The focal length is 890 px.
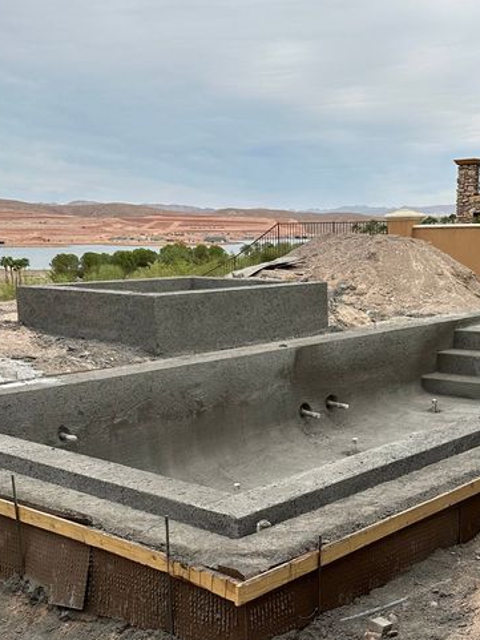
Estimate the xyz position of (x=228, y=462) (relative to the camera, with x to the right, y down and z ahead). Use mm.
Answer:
(-119, 1408, 8726)

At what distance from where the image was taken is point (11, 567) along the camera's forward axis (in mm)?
5016

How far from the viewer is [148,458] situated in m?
8.23

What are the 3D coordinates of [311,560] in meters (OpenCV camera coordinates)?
(0.35, 1.16, 4.19)

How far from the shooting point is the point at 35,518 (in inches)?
187

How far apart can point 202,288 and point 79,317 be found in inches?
127

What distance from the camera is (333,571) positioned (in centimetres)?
437

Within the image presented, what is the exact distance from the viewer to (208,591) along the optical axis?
13.2 feet

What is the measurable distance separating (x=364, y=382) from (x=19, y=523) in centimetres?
629

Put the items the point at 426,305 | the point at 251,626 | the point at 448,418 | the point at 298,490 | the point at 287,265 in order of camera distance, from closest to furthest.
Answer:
the point at 251,626 < the point at 298,490 < the point at 448,418 < the point at 426,305 < the point at 287,265

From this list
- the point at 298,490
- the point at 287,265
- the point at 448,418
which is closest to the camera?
the point at 298,490

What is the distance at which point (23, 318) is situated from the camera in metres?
11.9

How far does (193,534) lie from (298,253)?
14844mm

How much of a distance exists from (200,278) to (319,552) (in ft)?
33.2

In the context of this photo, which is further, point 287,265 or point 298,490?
point 287,265

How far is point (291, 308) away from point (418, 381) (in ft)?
6.62

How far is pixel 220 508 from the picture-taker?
449 cm

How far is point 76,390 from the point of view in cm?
768

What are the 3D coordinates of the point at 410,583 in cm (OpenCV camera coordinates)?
(94, 145, 474)

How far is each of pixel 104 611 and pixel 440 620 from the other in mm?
1735

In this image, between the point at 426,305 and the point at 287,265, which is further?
the point at 287,265

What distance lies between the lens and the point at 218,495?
472cm

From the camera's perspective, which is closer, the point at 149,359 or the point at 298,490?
the point at 298,490
